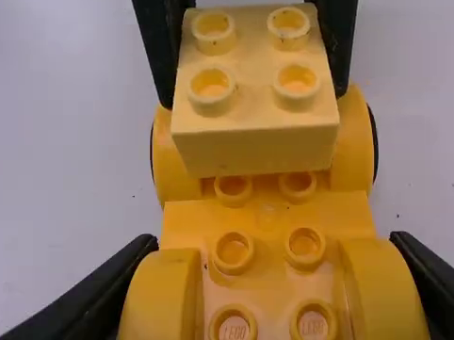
fingertip centering move for the pale block at (255, 151) - 0.5 cm left, 3.4 cm up
